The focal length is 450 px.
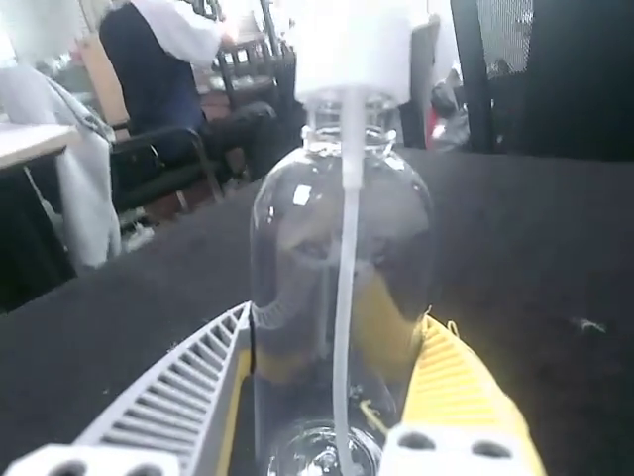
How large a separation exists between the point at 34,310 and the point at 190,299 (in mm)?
132

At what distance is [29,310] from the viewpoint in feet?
1.16

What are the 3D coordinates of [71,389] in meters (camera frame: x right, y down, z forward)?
(-0.135, 0.091, 0.261)

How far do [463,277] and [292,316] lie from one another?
0.697ft

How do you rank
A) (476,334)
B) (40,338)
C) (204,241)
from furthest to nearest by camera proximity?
(204,241) → (40,338) → (476,334)

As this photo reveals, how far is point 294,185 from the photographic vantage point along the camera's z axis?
0.10 meters

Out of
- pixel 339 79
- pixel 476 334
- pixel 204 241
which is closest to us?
pixel 339 79

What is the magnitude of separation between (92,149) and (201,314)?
52.01 inches

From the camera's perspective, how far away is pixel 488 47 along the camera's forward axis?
58.0cm

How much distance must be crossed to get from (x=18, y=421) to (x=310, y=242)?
241 millimetres

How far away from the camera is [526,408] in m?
0.20

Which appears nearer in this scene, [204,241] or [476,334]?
[476,334]

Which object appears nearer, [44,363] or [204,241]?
[44,363]

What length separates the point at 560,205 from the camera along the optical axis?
1.130 feet

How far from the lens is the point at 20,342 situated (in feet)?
1.03

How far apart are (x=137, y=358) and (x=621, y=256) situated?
0.30 m

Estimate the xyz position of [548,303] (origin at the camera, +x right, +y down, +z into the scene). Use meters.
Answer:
(0.135, 0.040, 0.251)

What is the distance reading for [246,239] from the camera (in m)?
0.39

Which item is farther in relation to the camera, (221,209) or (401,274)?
(221,209)

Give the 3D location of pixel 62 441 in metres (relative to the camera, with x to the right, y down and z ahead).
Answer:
(-0.121, 0.105, 0.226)

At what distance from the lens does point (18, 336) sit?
32.1 centimetres

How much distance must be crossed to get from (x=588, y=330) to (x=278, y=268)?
0.20 meters

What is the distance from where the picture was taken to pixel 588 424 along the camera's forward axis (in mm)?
182
